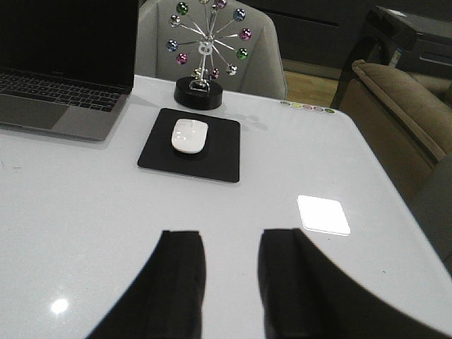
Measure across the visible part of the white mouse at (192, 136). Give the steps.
Actual size ≈ 5.7 cm
Opposite edges: (172, 132), (205, 139)
Apparent size = √((205 − 172)² + (139 − 132)²) = 34 px
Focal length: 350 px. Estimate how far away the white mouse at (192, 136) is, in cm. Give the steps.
Distance from the camera = focal length × actual size ÷ apparent size = 350 × 5.7 ÷ 34 = 58.7 cm
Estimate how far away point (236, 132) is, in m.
0.69
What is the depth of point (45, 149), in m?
0.53
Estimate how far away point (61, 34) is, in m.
0.69
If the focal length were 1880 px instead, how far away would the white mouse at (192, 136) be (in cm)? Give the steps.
Distance from the camera = focal length × actual size ÷ apparent size = 1880 × 5.7 ÷ 34 = 315.2 cm
